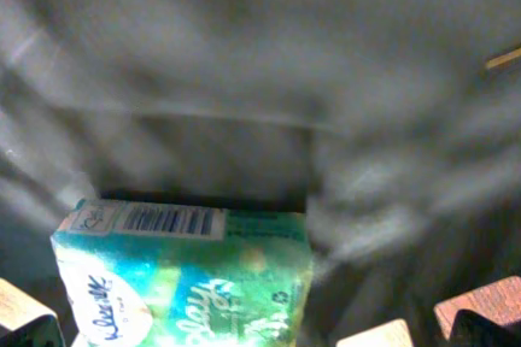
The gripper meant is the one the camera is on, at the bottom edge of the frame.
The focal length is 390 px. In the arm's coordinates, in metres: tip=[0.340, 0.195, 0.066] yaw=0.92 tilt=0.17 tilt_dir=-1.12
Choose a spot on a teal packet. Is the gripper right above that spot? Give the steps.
Teal packet: pixel (187, 275)
Spot straight below the gripper: (262, 263)
Error right in the image ~ -0.022 m
Error up in the image ~ -0.003 m
Image right, in the arm's axes = (cos(yaw), sin(yaw)) = (cos(0.92), sin(0.92)) = (0.606, 0.796)
Image up, in the arm's axes = (-sin(yaw), cos(yaw)) = (-0.796, 0.606)
Move = error right * image right + error up * image up = -0.022 * (0.606, 0.796) + (-0.003) * (-0.796, 0.606) = (-0.011, -0.019) m
Target = tip + move = (0.340, 0.195) + (-0.011, -0.019) = (0.329, 0.176) m
Distance to move = sqrt((-0.011)**2 + (-0.019)**2) = 0.022 m
Lined up (within 0.02 m)? 0.022 >= 0.02, so no
